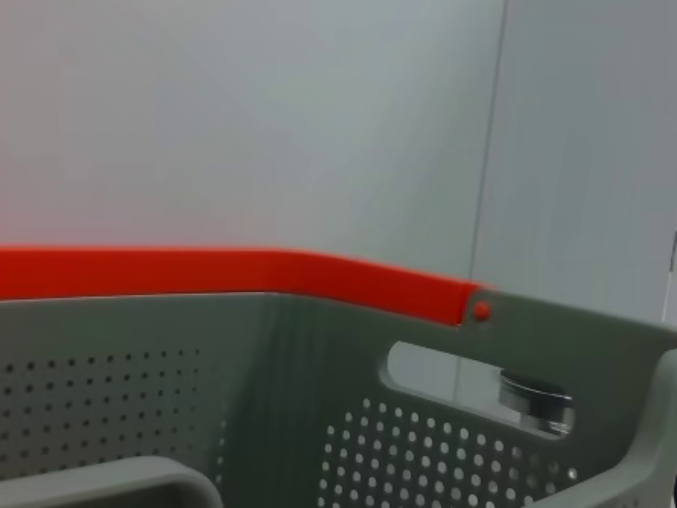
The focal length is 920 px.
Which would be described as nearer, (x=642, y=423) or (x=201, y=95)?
(x=642, y=423)

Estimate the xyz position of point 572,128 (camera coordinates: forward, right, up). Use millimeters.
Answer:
(760, 192, 103)

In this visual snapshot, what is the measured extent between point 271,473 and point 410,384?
6.86 inches

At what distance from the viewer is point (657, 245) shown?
0.929 m

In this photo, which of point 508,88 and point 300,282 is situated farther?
point 508,88

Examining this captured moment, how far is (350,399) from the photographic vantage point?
504 millimetres

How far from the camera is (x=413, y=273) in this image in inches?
19.16

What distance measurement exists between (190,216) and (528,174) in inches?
12.70

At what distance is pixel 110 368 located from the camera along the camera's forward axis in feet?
1.481

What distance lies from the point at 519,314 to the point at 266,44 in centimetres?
20.6

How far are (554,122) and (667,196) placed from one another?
0.814 feet

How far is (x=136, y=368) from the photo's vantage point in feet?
1.515

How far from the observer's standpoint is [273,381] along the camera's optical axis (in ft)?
1.694

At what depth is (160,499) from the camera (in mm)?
161

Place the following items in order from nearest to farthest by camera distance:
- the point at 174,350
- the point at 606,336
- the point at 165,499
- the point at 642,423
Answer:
1. the point at 165,499
2. the point at 642,423
3. the point at 606,336
4. the point at 174,350

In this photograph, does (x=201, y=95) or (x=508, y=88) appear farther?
(x=508, y=88)

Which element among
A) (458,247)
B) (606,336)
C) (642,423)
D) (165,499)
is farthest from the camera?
(458,247)

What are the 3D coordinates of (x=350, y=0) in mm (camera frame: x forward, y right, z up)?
(555, 7, 152)

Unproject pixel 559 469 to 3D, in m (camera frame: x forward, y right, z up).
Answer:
(0.430, 0.102, -0.099)

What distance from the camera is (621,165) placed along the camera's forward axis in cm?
83.6

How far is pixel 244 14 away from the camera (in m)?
0.502

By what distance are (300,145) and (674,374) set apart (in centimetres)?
28.8

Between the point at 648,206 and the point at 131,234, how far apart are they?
0.583 meters
